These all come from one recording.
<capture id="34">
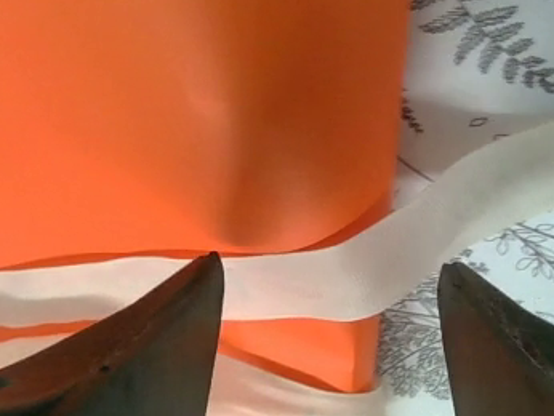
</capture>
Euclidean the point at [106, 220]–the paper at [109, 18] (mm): 61
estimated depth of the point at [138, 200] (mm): 168
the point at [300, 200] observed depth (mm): 149
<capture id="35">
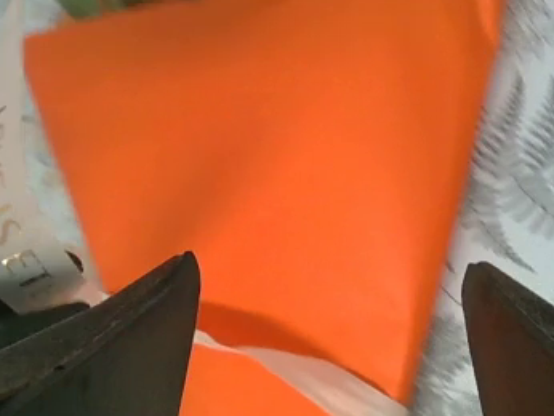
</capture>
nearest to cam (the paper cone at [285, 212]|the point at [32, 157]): paper cone at [285, 212]
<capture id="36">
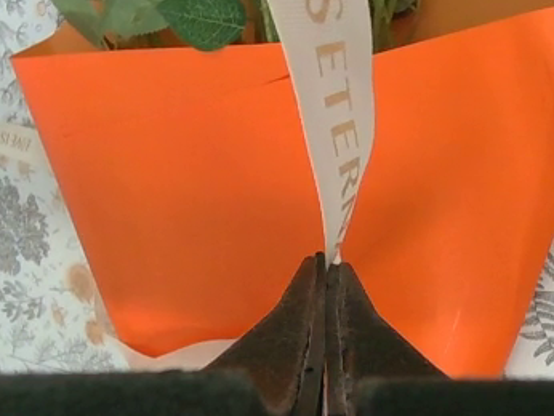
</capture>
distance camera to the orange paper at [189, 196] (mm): 325
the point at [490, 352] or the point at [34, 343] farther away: point at [34, 343]
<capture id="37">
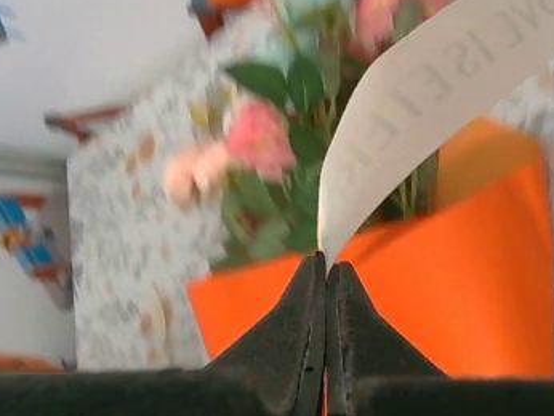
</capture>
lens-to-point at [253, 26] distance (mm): 646
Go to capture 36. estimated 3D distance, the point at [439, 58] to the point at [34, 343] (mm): 449
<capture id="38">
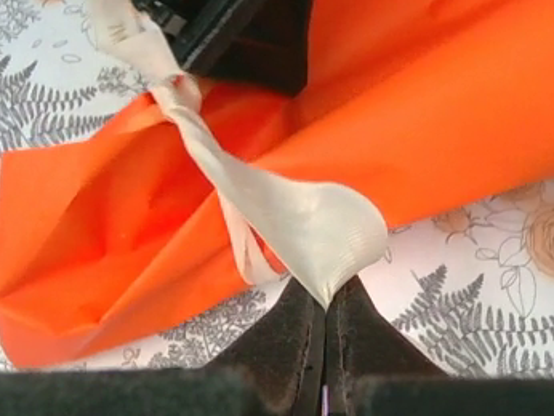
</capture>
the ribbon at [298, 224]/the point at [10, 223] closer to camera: ribbon at [298, 224]
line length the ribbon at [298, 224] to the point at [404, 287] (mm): 191
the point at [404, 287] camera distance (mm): 310
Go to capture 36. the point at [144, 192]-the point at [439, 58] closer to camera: point at [439, 58]
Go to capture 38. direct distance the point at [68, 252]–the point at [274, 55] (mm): 122
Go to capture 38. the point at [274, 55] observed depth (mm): 280
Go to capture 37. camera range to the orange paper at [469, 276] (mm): 388
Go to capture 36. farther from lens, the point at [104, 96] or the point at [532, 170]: point at [104, 96]
